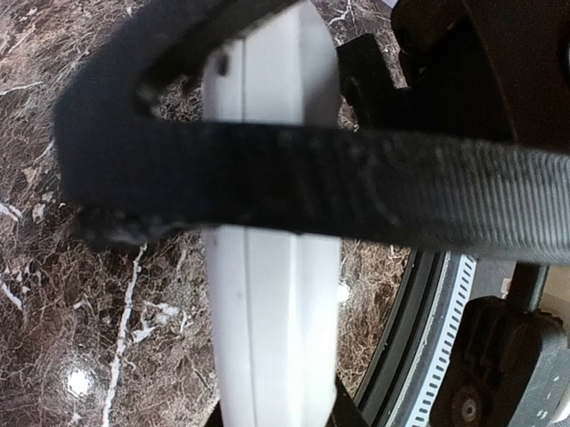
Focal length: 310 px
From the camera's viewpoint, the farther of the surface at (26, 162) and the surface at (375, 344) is the surface at (375, 344).
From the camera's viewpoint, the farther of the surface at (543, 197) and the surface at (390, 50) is the surface at (390, 50).
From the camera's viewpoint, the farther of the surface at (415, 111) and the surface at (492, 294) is the surface at (492, 294).
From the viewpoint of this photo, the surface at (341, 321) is 10.6 inches away.
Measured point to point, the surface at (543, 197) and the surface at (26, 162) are 11.9 inches apart.
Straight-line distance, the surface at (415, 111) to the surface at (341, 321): 8.9 inches.
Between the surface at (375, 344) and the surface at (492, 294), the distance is 9.4 inches.
